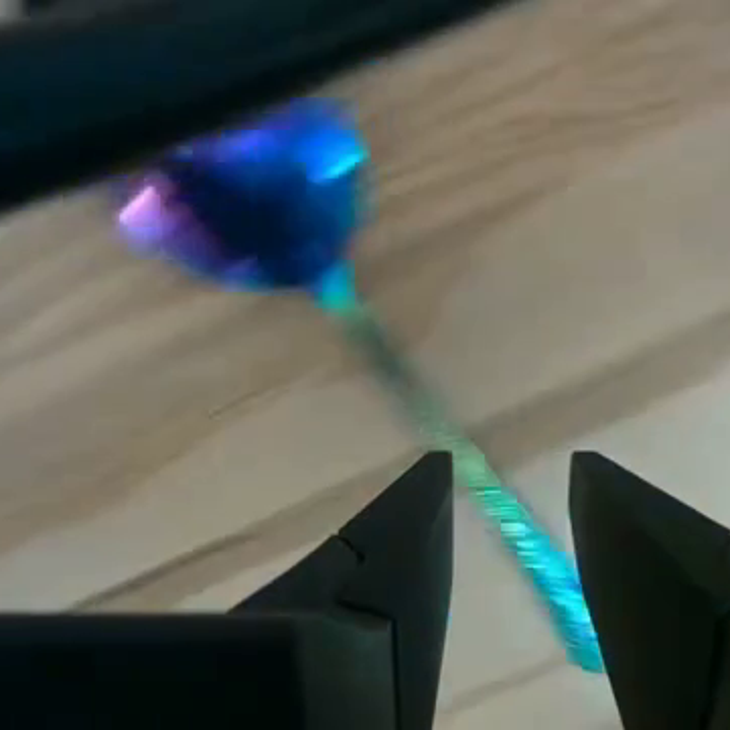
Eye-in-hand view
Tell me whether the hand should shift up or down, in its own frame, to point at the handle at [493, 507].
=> Down.
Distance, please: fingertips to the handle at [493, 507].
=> 0.092 m.
